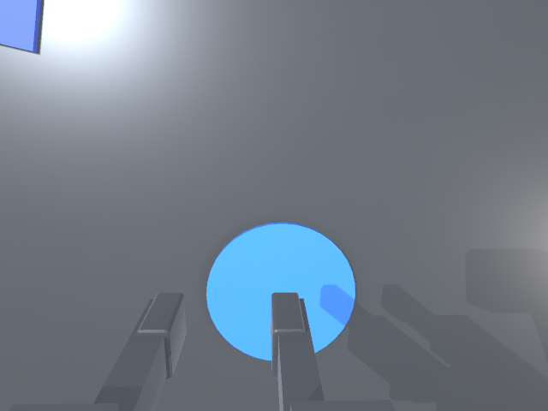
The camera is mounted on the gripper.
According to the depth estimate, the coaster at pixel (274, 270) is 23.9 centimeters from the camera.
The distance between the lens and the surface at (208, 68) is 21.5 centimeters.
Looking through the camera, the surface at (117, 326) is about 24.9 centimeters away.
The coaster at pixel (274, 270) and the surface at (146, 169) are 9.9 centimeters apart.
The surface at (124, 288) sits 24.3 centimeters from the camera.
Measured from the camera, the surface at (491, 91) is 22.1 centimeters away.
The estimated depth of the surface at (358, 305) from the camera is 25.0 centimeters.
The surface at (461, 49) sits 21.6 centimeters from the camera.
